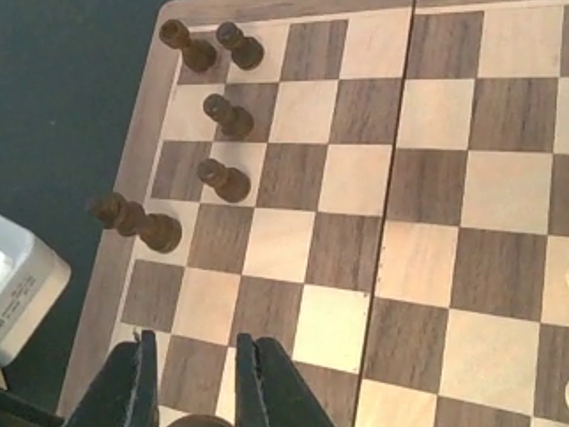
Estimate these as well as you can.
Looking at this photo, what's the depth of the spot at (x=311, y=325)? 28.7 centimetres
Looking at this photo, what's the depth of the spot at (x=175, y=367)? 30.7 centimetres
Looking at this photo, what's the depth of the spot at (x=46, y=122)? 42.1 centimetres
